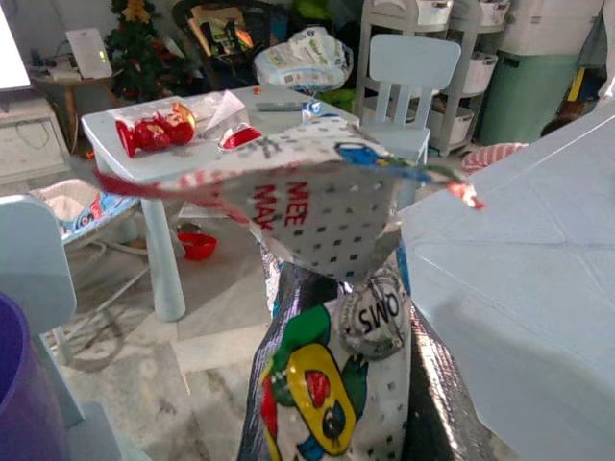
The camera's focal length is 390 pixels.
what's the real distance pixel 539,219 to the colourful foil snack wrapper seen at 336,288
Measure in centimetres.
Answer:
Approx. 27.6 cm.
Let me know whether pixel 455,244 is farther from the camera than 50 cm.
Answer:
No.
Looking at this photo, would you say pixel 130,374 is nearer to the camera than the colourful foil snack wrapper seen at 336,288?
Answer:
No.
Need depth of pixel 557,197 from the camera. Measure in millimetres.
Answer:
Approx. 320 mm.
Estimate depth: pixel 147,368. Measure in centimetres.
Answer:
Approx. 103.5 cm.
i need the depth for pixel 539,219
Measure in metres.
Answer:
Approx. 0.287 m.
